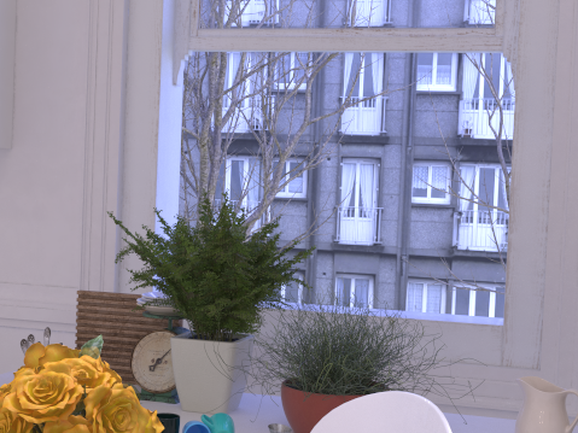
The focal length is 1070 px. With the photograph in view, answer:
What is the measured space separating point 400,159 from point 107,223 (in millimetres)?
3371

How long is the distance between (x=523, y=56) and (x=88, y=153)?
1273 millimetres

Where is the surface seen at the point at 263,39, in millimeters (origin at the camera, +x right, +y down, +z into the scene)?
(-75, -521, 3153)

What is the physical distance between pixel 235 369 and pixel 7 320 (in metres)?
1.07

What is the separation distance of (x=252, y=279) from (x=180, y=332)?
277mm

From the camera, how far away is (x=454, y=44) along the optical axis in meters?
3.00

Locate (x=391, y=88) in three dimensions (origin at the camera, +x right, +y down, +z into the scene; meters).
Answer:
(0.60, -0.75, 6.30)

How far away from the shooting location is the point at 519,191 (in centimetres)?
287

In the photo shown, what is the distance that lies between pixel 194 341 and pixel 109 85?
1.02 metres

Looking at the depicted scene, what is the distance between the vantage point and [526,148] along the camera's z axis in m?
2.86

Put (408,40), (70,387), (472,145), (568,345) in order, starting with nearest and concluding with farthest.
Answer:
(70,387) < (568,345) < (408,40) < (472,145)

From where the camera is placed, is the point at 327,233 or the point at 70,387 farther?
the point at 327,233

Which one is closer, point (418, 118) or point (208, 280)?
point (208, 280)

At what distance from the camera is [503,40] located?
9.73 ft

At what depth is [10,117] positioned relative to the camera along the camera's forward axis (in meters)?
3.22

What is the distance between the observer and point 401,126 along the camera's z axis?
20.6ft

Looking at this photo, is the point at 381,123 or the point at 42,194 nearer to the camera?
the point at 42,194

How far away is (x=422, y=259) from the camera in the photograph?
6258mm

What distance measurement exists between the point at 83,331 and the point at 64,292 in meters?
0.38

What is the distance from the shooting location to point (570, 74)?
279cm

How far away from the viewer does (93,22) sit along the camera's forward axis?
10.3ft

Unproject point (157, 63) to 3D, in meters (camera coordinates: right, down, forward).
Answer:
(-0.39, -0.45, 3.14)

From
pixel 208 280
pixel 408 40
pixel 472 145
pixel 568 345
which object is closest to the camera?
pixel 208 280
